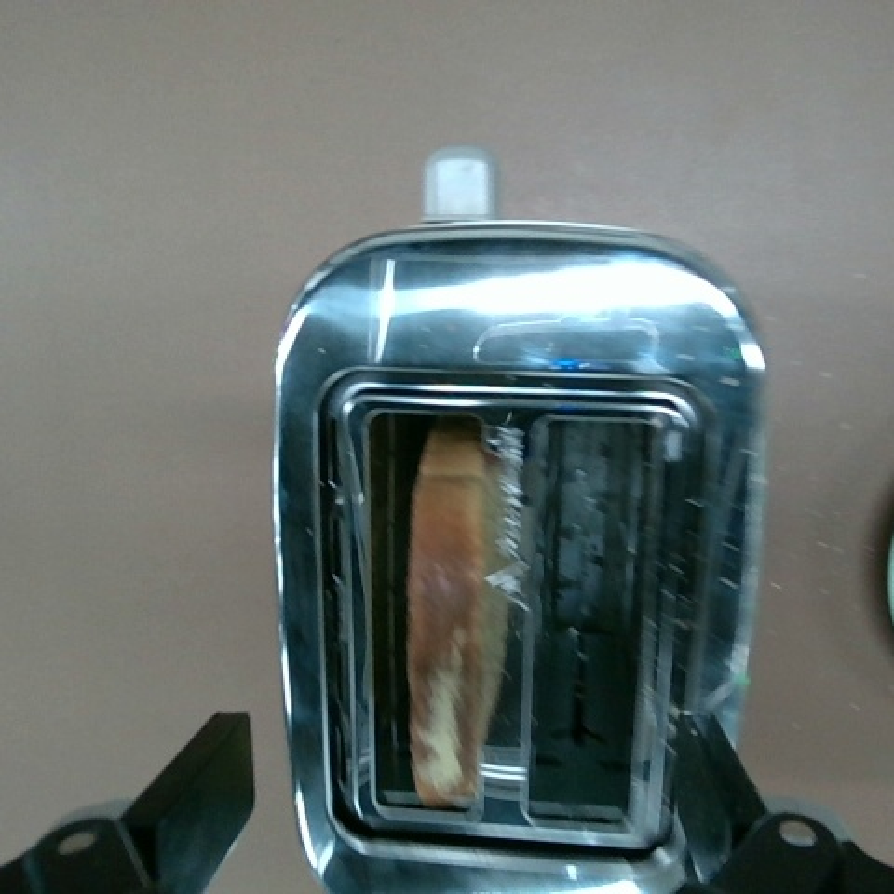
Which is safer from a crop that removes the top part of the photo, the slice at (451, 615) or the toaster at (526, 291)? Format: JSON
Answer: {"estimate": "the slice"}
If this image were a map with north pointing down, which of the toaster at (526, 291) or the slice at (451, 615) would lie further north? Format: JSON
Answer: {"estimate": "the slice"}
